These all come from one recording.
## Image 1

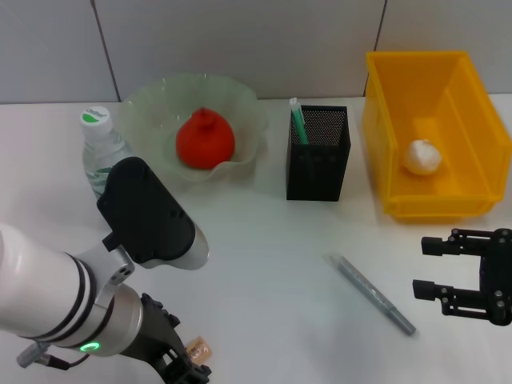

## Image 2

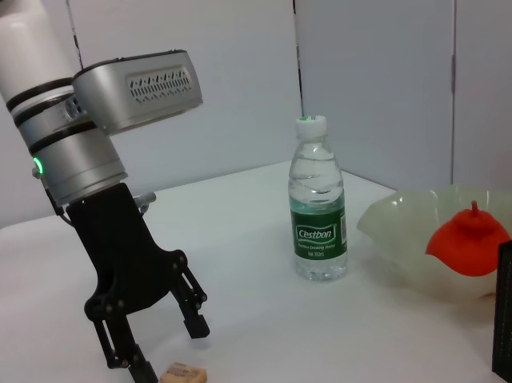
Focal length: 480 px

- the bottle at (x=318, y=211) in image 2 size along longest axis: 7 inches
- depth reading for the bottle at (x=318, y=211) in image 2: 20 inches
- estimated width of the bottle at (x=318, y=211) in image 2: 2 inches
